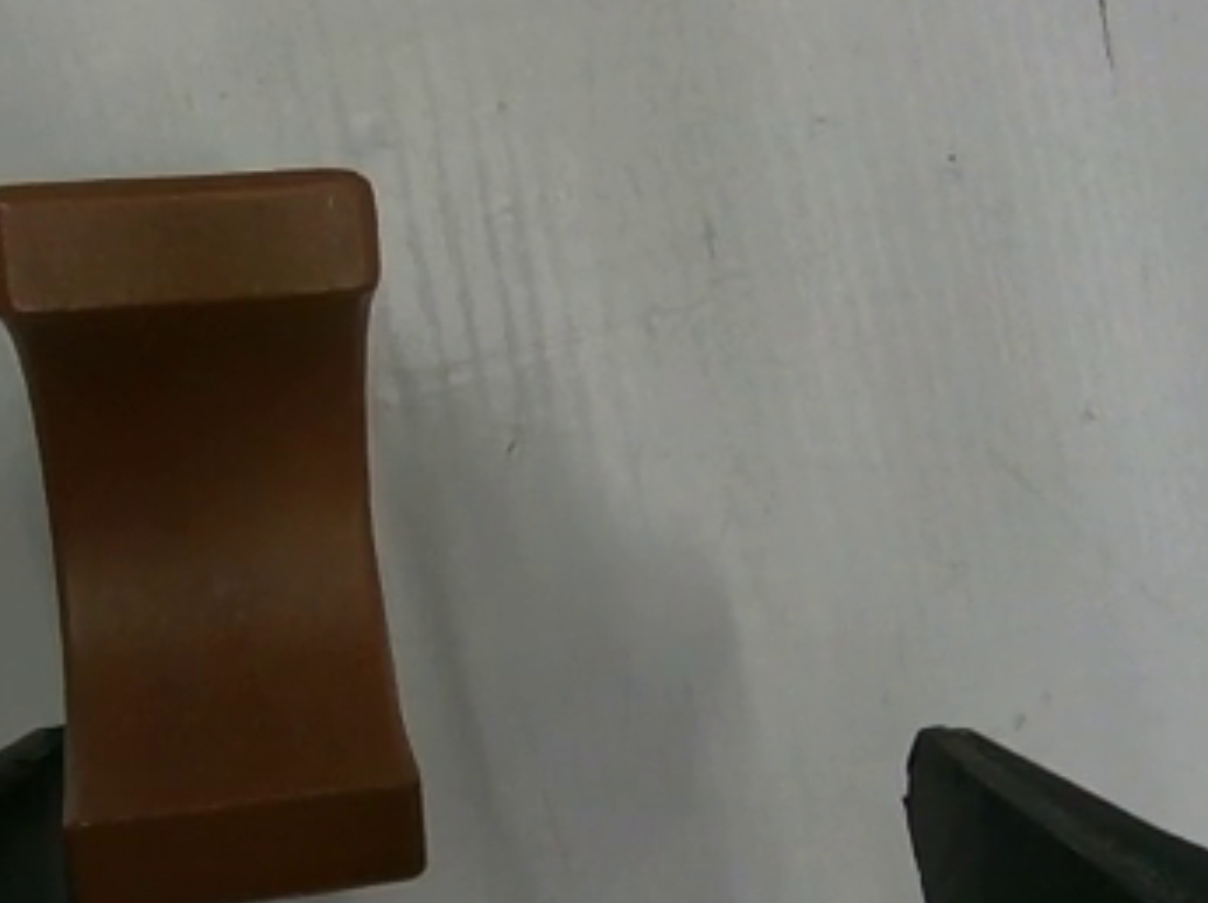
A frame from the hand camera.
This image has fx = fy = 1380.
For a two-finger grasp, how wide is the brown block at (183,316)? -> Approximately 27 mm
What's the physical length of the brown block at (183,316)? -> Approximately 58 mm
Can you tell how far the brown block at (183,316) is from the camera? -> Approximately 107 mm
